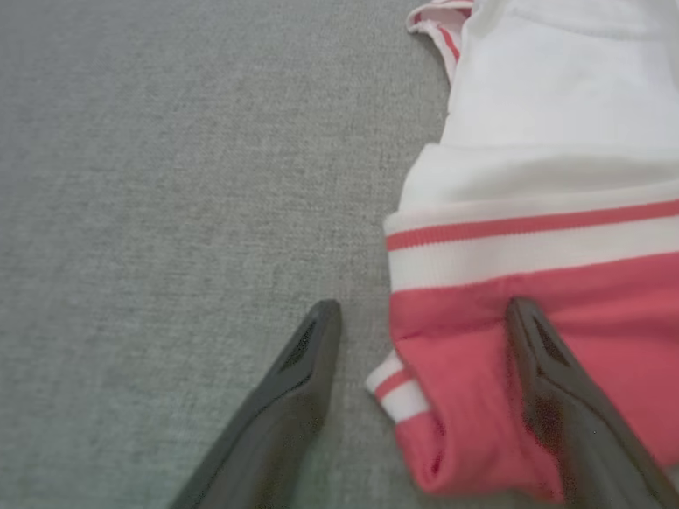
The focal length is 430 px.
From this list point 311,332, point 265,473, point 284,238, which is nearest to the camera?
point 265,473

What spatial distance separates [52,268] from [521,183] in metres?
0.119

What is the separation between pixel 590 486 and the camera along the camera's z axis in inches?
2.24

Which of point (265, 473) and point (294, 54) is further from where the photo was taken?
point (294, 54)

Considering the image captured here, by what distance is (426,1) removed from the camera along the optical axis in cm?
18.4

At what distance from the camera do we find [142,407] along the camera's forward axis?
9.6 cm

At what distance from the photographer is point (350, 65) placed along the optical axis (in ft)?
0.515

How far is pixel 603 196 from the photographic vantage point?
0.092 meters

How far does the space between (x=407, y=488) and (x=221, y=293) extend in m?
0.061

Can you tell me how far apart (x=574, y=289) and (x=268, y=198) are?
0.083 m

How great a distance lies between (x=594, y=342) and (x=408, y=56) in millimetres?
120

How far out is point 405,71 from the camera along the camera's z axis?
0.151 m

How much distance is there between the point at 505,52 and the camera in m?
0.134

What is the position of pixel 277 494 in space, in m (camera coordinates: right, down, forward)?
(-0.010, 0.038, 0.069)

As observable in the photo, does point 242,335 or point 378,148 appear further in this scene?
point 378,148

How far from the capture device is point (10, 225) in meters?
0.133

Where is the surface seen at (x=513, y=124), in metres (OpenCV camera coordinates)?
(0.049, -0.037, 0.117)

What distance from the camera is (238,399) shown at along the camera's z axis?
0.306 feet

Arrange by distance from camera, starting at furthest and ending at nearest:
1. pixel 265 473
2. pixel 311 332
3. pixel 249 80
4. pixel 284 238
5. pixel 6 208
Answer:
pixel 249 80 → pixel 6 208 → pixel 284 238 → pixel 311 332 → pixel 265 473

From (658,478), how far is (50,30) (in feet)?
0.846

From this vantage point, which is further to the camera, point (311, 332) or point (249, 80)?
point (249, 80)

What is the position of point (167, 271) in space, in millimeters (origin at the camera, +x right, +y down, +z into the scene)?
(-42, 4, 115)
